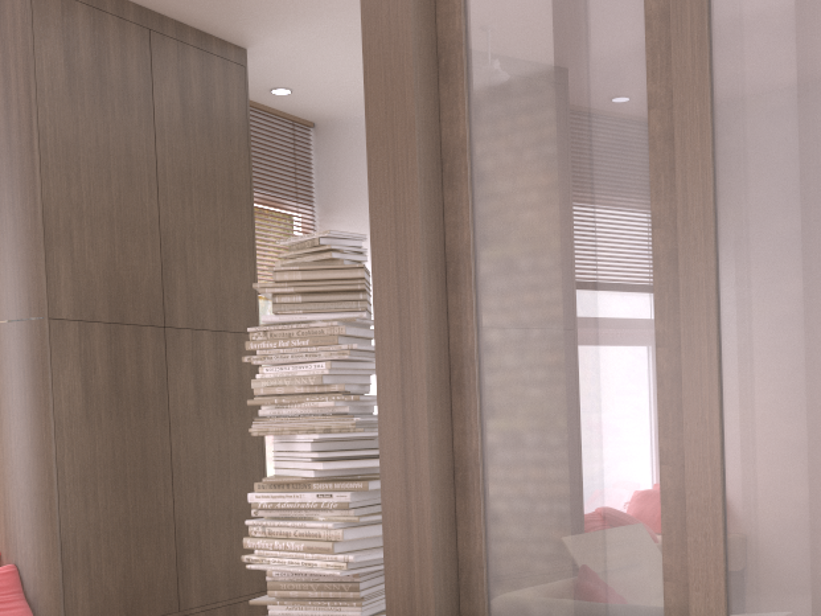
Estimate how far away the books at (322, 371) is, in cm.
468.0
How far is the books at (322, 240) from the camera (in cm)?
462.2
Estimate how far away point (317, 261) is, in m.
4.636
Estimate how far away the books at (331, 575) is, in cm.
464.4
